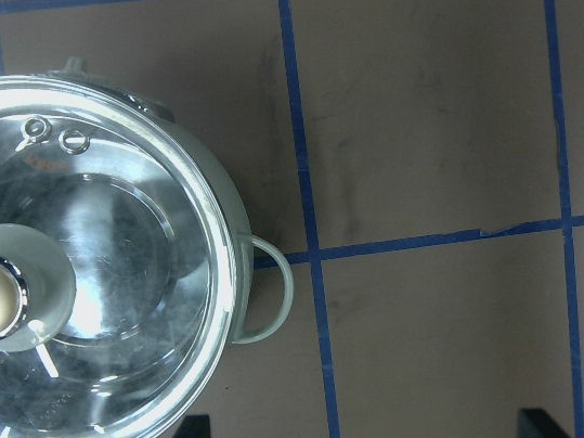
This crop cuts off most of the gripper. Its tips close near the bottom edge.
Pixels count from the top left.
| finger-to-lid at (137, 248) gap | 9.6 inches. |
